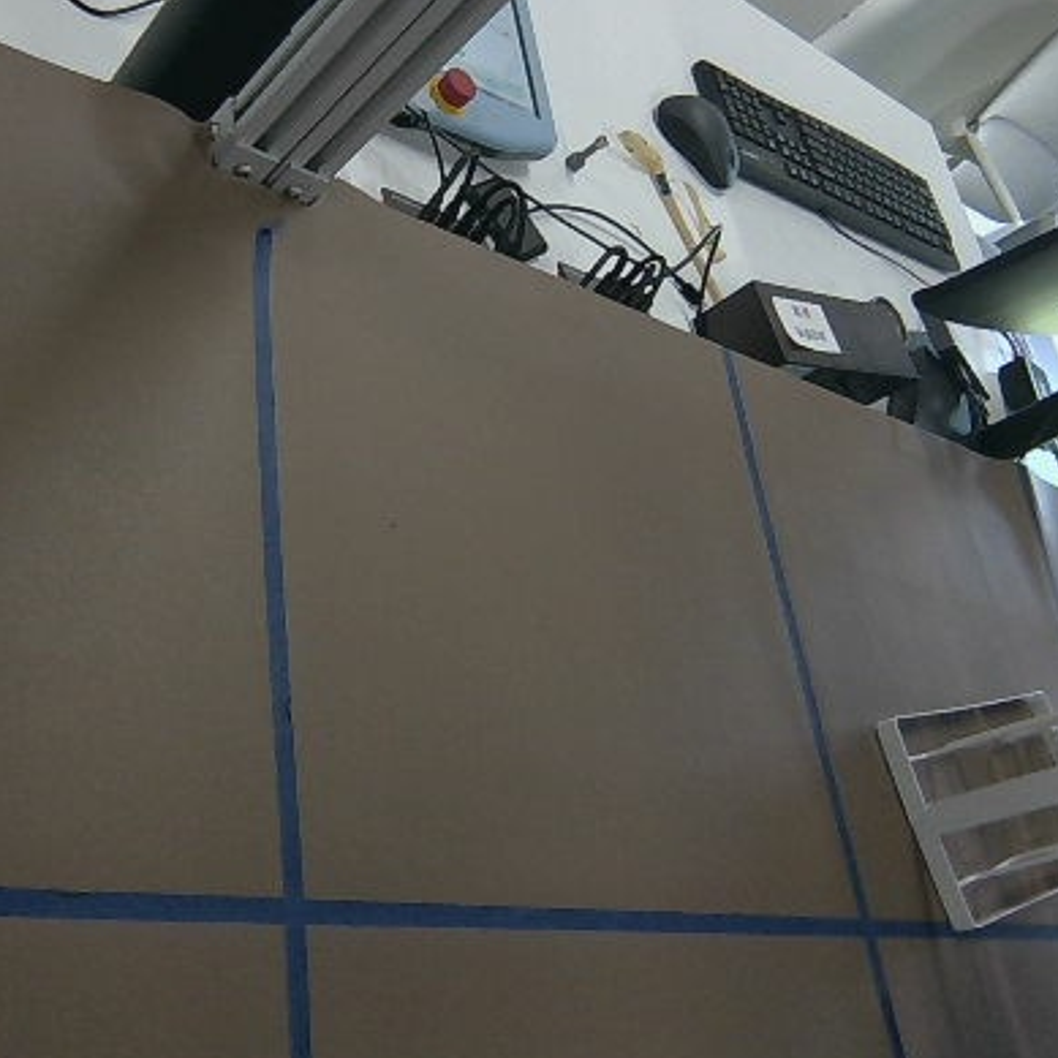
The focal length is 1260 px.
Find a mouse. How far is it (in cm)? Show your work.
Pixel: (694, 126)
Edges: (665, 98), (736, 169)
Size in pixels = √((736 − 665)² + (169 − 98)²) = 100 px
True size ≈ 10.0 cm
Depth = focal length × true size / size in pixels = 1260 × 10.0 / 100 = 126.0 cm
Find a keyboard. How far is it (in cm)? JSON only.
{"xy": [803, 159], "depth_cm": 138.5}
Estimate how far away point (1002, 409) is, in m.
1.425
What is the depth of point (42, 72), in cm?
62.4
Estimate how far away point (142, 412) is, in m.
0.572
